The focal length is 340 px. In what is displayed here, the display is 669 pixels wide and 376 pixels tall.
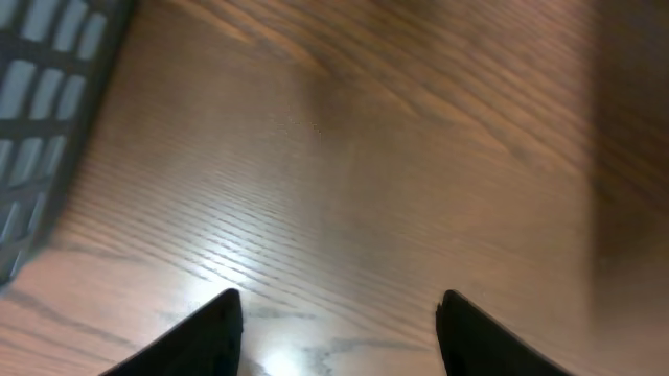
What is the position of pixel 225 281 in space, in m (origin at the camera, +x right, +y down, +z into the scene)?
(-0.089, 0.073, 0.267)

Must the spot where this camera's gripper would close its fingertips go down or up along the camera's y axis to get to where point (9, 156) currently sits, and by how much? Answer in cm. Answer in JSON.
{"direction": "up", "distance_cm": 4.9}

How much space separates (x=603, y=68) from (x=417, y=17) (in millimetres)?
167

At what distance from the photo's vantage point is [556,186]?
0.955 feet

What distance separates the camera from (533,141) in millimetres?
283

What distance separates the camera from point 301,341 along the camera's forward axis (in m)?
0.282

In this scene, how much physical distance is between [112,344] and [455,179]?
30.3cm

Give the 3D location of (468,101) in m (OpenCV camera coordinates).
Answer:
(0.105, -0.070, 0.272)

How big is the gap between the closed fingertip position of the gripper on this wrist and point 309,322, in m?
0.202

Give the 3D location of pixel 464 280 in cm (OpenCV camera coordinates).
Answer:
(11.0, 7.9, 29.2)

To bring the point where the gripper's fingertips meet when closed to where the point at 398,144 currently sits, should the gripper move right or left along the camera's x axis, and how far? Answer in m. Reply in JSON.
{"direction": "right", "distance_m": 0.049}

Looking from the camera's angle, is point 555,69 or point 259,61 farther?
point 555,69

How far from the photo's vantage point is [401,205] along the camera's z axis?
0.906 ft

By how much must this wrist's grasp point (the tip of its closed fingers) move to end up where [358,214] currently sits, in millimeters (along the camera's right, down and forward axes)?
(17, -13, 178)

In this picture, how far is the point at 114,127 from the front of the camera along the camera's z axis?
0.795ft

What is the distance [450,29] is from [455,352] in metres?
0.251

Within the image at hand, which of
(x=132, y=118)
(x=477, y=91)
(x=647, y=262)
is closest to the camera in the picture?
(x=132, y=118)

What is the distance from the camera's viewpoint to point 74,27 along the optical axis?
0.167 meters

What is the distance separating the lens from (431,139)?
0.272 m

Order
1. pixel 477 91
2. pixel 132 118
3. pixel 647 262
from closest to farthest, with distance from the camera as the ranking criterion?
pixel 132 118 → pixel 477 91 → pixel 647 262

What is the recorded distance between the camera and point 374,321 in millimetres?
287

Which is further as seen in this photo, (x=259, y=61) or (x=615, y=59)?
(x=615, y=59)

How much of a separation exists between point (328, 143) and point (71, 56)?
0.161 metres

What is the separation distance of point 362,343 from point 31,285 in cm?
25.9

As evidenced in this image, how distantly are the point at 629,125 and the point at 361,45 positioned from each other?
0.803ft

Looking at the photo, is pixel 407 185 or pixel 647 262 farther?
pixel 647 262

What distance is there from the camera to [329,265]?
27.6 centimetres
